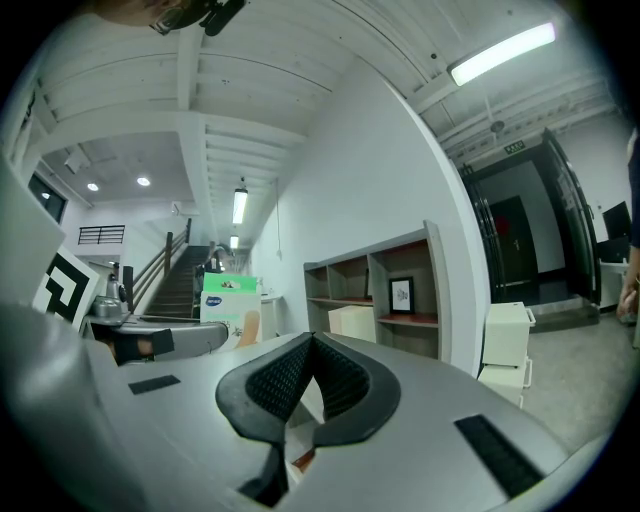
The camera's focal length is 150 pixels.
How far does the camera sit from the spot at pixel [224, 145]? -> 58.9 inches.
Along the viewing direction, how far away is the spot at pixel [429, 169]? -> About 20.0 inches from the camera.
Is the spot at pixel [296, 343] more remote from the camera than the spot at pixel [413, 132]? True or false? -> False.
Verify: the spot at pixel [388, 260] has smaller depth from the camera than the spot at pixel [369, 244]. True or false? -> True.
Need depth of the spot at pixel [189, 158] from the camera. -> 50.7 inches or so.
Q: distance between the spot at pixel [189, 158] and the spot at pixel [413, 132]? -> They're about 86.9 inches apart.
